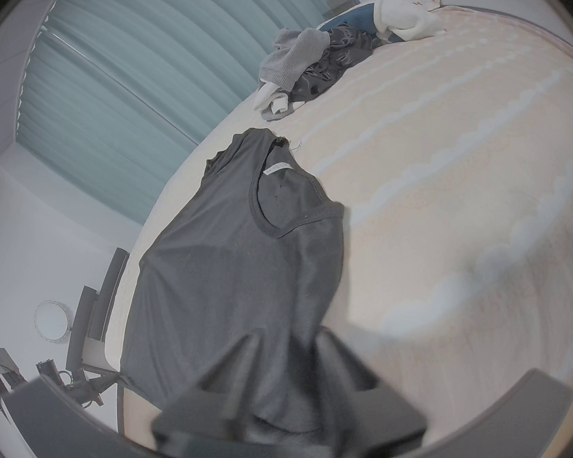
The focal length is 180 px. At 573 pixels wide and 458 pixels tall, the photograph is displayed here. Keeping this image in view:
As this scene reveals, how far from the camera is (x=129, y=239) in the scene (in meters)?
1.966

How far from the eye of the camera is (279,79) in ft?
0.850

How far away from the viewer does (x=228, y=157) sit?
1.152ft

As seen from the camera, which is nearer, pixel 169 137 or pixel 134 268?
pixel 134 268

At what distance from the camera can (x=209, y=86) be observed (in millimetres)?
1140

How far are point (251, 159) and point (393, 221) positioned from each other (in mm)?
249

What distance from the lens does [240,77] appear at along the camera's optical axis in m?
1.137

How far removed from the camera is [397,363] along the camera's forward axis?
0.065 meters

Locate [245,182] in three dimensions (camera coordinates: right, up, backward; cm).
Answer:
(-6.1, 6.9, -25.6)

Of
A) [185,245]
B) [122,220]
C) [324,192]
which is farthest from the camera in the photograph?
[122,220]

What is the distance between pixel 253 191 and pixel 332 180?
0.109 metres

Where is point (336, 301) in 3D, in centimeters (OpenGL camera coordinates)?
(3.1, -4.4, -10.1)

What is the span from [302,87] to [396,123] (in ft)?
0.703

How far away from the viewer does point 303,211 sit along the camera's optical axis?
0.491 ft

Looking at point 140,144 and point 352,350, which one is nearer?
point 352,350

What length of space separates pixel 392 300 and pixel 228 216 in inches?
8.37

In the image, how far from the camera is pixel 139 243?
33.24 inches

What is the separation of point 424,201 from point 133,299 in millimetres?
655

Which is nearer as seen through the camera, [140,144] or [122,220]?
[140,144]

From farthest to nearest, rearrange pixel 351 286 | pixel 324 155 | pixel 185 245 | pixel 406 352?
1. pixel 185 245
2. pixel 324 155
3. pixel 351 286
4. pixel 406 352

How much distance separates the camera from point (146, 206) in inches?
77.60

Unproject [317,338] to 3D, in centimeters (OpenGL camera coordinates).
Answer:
(1.6, -5.4, -7.9)

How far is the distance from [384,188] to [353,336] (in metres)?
0.102
